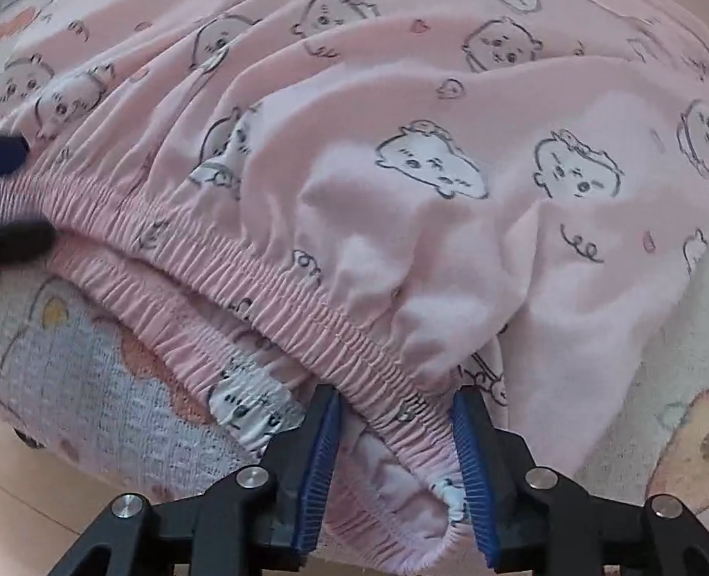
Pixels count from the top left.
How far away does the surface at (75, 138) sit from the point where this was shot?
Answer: 11.8 cm.
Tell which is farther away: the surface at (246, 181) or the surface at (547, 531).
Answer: The surface at (246, 181).
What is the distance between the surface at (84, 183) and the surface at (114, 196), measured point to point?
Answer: 1.4 cm.
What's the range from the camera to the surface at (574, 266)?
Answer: 11.3 cm.
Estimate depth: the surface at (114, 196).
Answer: 11.5 cm.
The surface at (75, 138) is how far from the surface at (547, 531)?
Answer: 17.0 cm.
